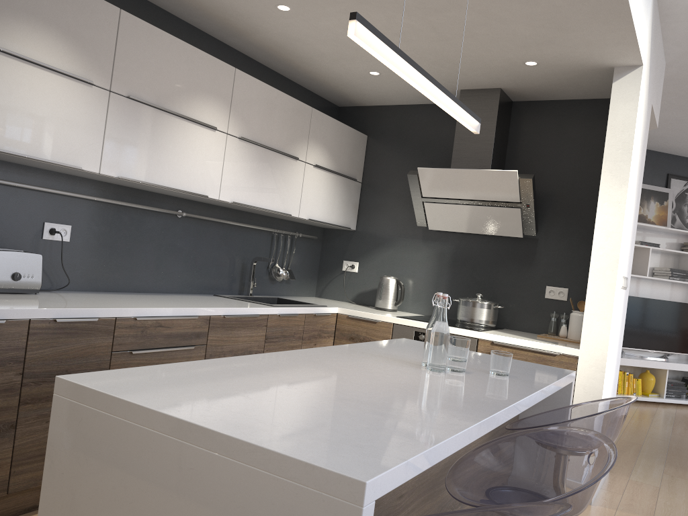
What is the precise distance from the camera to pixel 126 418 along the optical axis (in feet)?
3.95

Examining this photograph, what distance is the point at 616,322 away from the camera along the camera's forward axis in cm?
357

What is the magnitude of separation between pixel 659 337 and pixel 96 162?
6.76 m

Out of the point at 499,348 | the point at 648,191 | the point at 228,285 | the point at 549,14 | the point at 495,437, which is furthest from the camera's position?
the point at 648,191

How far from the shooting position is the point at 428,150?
4668mm

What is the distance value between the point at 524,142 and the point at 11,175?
326cm

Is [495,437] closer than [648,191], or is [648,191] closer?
[495,437]

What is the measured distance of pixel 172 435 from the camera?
3.73ft

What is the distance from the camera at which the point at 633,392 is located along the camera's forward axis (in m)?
6.86

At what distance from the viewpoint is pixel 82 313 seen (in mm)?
2515

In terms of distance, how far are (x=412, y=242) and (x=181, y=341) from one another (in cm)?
222

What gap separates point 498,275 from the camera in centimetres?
432

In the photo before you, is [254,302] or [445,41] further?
[254,302]

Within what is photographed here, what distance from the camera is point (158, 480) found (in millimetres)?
1147

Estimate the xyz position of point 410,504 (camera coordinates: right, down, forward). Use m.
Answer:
(0.18, 0.67, 1.62)

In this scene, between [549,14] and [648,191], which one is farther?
[648,191]

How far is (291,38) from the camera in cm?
365

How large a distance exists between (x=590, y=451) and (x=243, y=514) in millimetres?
1100

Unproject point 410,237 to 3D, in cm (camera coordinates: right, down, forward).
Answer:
(52, -16, 470)

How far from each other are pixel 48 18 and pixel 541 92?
3.03 m

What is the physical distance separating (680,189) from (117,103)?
690 centimetres

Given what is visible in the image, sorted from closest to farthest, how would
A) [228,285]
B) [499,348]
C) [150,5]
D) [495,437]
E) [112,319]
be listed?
[495,437] → [112,319] → [150,5] → [499,348] → [228,285]

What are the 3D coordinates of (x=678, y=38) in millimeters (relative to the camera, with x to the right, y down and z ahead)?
(2307, -1514, 4113)
